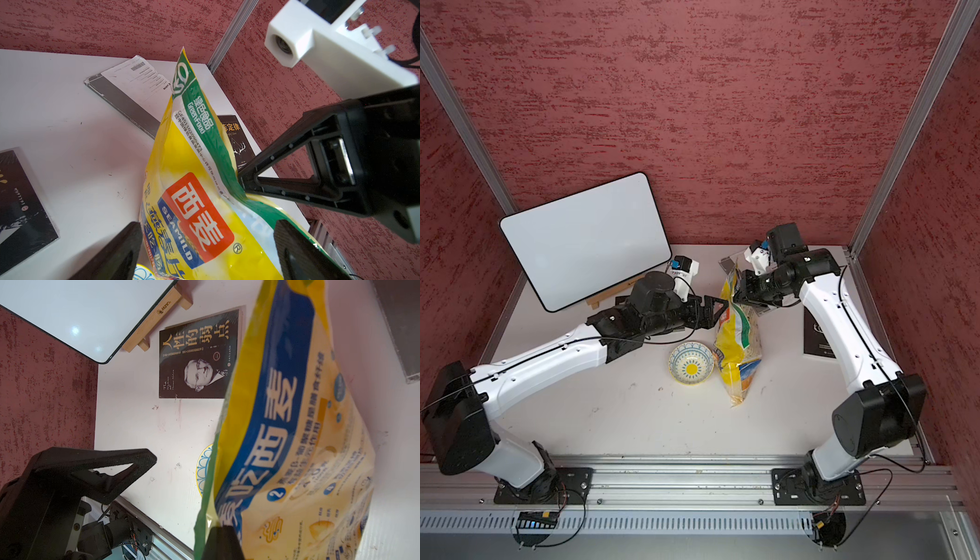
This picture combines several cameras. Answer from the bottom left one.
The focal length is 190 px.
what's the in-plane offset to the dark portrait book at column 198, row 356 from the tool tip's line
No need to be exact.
5 cm to the left; 4 cm up.

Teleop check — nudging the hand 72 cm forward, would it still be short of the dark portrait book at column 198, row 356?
Nope.

